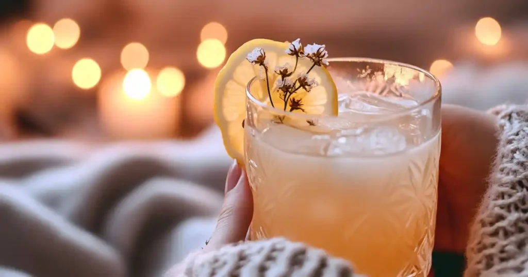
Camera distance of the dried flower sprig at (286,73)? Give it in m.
0.342 m
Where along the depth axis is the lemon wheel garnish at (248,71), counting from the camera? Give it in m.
0.375 m
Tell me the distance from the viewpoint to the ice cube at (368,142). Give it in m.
0.330 m
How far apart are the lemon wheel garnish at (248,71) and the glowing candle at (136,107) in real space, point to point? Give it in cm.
35.8 cm
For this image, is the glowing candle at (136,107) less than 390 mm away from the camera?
no
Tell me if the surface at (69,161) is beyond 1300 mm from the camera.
no
